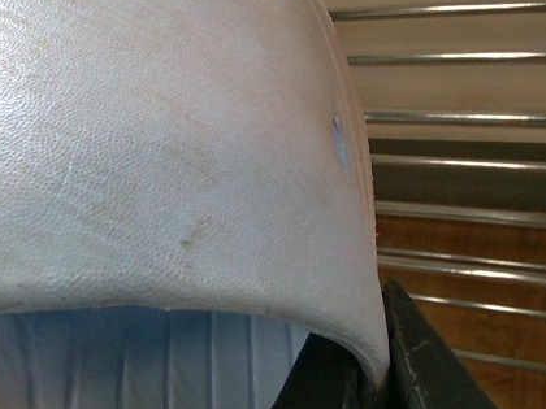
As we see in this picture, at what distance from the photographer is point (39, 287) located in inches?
2.29

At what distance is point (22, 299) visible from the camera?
58 millimetres

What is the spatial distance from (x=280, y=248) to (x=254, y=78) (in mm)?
28

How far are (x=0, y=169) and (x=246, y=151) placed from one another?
2.9 cm

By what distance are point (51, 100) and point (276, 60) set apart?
36 millimetres

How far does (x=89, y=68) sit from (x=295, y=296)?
0.04m

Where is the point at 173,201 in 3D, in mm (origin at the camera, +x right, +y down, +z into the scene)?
(-12, 0, 65)

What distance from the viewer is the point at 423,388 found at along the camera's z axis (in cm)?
6.8

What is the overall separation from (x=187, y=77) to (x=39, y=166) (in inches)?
0.90

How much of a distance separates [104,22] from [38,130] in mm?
20

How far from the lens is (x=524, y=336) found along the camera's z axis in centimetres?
54.6

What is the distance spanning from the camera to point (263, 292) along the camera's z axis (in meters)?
0.07

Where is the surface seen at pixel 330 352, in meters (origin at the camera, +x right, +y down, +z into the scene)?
(0.008, 0.021, 0.073)

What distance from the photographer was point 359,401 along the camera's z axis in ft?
0.24

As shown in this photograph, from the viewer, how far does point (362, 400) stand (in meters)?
0.08

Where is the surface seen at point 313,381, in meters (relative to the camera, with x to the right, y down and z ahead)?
(0.005, 0.023, 0.069)

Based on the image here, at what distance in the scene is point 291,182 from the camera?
0.07m

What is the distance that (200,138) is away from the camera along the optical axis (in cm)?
7.0
